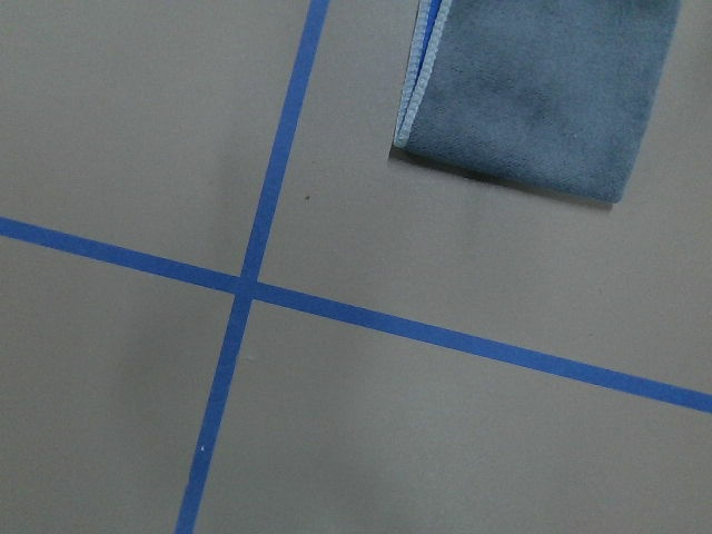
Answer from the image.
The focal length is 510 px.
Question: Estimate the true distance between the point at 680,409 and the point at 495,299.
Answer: ~11.9 centimetres.

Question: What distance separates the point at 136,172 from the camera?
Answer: ~28.4 centimetres.

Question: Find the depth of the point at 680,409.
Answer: ~28.3 centimetres.

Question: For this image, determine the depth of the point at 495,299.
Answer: ~28.4 centimetres.

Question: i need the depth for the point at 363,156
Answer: ~28.3 centimetres.

